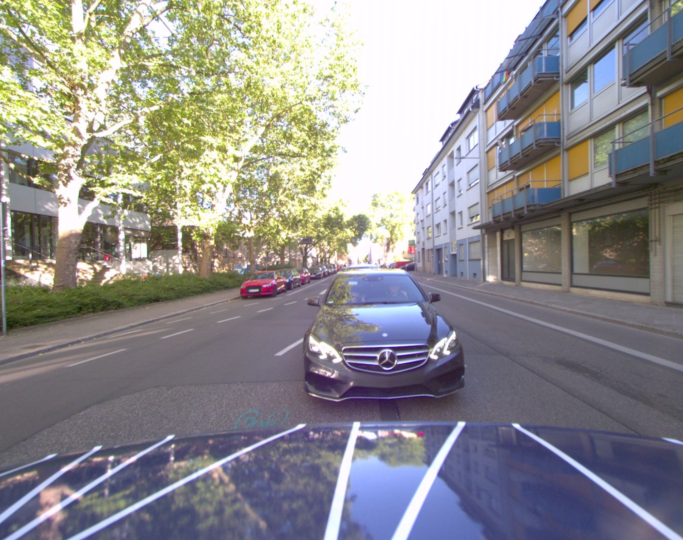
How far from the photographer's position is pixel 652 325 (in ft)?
23.0

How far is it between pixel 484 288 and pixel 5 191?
2543cm

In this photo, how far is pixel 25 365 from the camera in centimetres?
652

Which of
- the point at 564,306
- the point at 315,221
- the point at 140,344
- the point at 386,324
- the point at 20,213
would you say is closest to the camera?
the point at 386,324

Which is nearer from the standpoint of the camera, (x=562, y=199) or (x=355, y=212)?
(x=562, y=199)

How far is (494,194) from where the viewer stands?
19437 mm

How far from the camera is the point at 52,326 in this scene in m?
9.24

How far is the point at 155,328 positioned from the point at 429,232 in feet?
111

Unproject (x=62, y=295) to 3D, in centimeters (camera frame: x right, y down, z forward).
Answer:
(-868, 79, 1023)

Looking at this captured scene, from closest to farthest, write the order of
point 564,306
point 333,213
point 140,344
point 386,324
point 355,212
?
point 386,324 < point 140,344 < point 564,306 < point 333,213 < point 355,212

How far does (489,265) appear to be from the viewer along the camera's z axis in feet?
66.7

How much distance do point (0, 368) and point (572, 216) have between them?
17.5 meters

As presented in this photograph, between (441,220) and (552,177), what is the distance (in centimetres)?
1931

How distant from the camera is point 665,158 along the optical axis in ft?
22.6

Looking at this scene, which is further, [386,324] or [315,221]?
[315,221]

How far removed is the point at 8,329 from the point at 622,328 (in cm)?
1509

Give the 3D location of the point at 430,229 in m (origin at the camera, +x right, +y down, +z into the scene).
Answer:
(11.36, -5.14, 38.40)

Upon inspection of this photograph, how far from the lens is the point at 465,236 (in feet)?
81.4

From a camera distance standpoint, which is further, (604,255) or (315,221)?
(315,221)

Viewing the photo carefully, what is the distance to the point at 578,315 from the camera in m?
8.85

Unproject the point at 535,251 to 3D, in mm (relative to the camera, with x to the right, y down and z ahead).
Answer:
(10590, -1008, 16226)

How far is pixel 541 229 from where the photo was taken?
14377mm

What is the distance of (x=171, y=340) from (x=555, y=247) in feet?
59.5
